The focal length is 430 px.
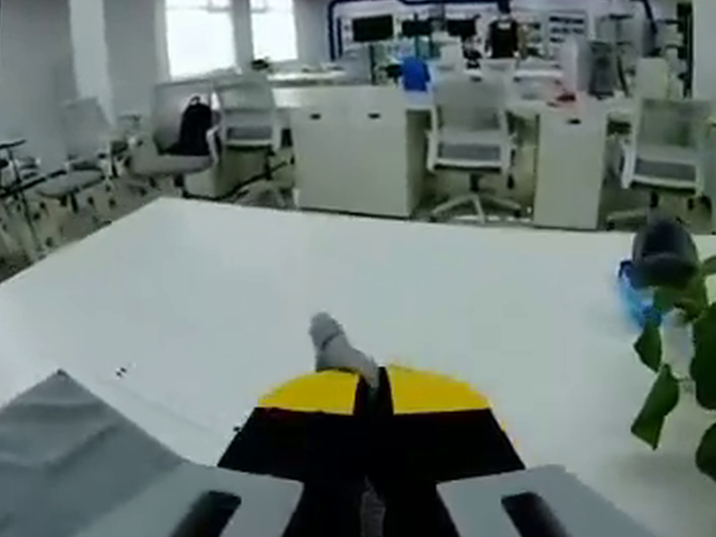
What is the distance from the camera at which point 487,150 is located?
230.4 cm

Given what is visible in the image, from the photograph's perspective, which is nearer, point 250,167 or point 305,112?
point 305,112

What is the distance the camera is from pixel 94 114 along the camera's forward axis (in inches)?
109.70

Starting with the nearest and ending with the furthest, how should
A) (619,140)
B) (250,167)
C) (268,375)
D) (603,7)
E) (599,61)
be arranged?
1. (268,375)
2. (619,140)
3. (599,61)
4. (250,167)
5. (603,7)

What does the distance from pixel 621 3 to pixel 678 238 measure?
5938mm

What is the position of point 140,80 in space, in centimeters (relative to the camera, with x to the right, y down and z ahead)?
(-230.2, -186.0, 376.0)

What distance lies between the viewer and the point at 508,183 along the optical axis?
100.34 inches

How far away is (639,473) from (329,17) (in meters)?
5.840

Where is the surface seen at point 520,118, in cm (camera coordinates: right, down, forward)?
(97.6, -86.3, 231.9)

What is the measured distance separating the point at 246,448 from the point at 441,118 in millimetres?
2551

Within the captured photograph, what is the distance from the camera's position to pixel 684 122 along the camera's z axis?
1759mm

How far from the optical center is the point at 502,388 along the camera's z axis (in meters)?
0.483

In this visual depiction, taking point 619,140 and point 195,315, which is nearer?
point 195,315

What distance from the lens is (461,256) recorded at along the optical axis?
30.39 inches

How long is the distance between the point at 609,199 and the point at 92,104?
397.8 cm

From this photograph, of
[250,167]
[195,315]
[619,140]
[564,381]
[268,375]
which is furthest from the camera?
[250,167]

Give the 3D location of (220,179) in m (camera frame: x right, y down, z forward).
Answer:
(-1.088, -0.673, 3.211)

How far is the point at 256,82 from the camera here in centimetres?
265.0

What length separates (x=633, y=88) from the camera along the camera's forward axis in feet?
7.568

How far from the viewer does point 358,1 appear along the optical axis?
4.804 meters

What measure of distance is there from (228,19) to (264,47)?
2.575 feet

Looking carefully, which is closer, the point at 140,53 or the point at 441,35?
the point at 140,53

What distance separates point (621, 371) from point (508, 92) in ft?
7.249
